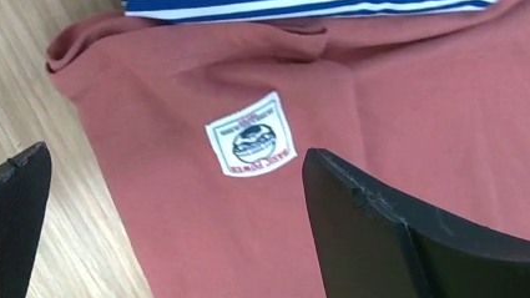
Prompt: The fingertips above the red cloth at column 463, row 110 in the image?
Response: No.

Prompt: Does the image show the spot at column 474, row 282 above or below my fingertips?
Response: Below.

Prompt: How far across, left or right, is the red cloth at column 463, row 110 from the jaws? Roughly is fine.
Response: Right: 16 centimeters.

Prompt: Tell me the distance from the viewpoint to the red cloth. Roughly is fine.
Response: 29 centimeters.

